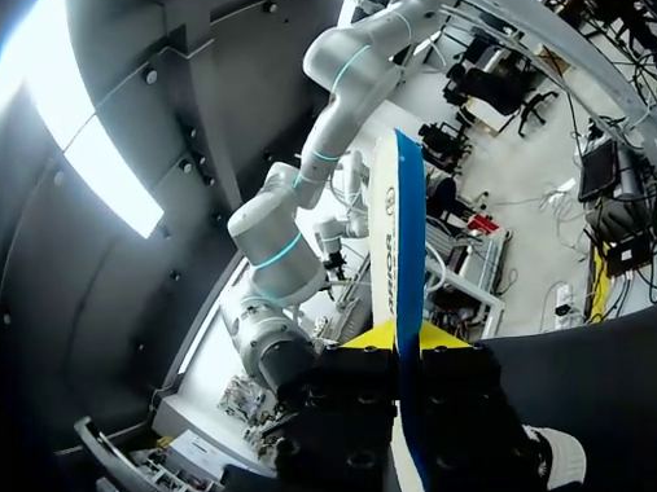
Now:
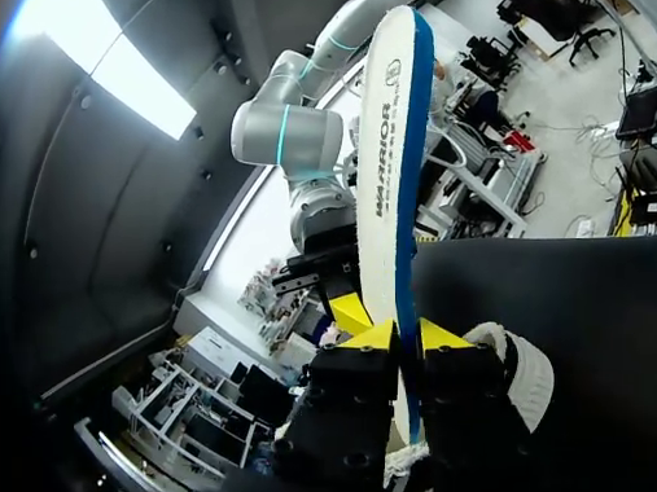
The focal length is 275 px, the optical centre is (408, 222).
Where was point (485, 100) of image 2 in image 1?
[443, 188]
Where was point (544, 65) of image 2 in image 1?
[495, 141]
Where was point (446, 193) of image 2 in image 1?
hidden
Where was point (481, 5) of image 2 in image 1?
[427, 91]
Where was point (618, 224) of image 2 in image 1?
[596, 280]
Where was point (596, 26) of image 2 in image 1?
[539, 91]
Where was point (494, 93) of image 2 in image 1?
[451, 180]
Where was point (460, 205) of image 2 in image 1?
[434, 296]
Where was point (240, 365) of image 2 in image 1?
[228, 466]
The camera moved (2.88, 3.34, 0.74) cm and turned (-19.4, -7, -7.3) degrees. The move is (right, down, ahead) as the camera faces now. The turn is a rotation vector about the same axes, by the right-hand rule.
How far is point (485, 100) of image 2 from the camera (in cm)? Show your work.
Same point in image 1: (443, 188)
Lens distortion: too large to triangulate
Depth by eye ≈ 237.7 cm
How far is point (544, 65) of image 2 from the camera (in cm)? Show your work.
Same point in image 1: (495, 141)
Lens distortion: too large to triangulate
Depth by eye ≈ 309.7 cm
